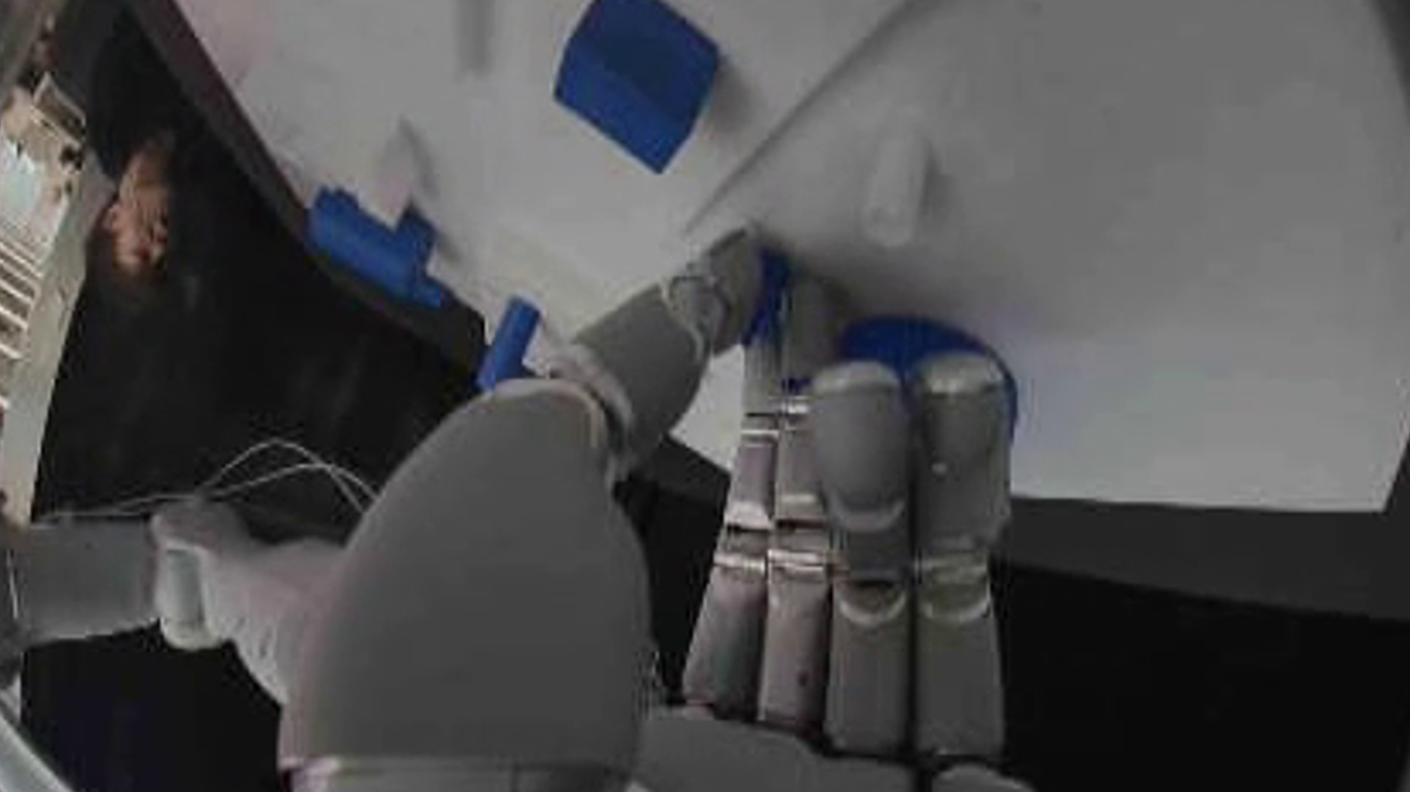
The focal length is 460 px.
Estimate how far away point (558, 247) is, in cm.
15.6
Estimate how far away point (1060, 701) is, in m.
0.36
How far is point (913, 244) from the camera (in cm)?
8.7
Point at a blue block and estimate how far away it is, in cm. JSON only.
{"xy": [633, 69], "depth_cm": 5.8}
